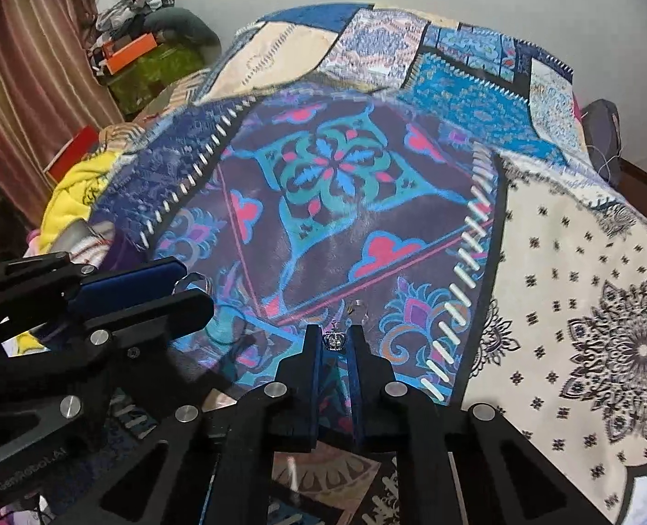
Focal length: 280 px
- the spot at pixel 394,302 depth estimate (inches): 5.3
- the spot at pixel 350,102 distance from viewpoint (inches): 7.8
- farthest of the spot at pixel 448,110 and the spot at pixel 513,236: spot at pixel 448,110
